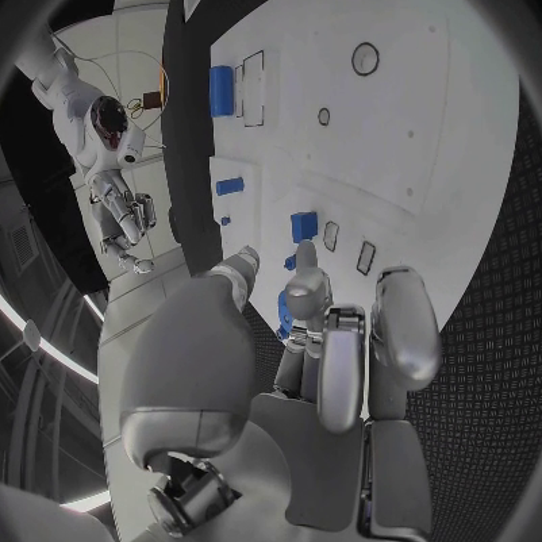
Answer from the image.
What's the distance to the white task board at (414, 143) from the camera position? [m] about 0.09 meters
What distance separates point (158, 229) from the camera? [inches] about 66 inches
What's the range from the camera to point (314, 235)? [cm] about 17 centimeters
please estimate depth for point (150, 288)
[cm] about 210 centimeters
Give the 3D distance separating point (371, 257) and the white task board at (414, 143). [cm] about 7 centimeters
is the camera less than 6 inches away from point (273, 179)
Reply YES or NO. NO
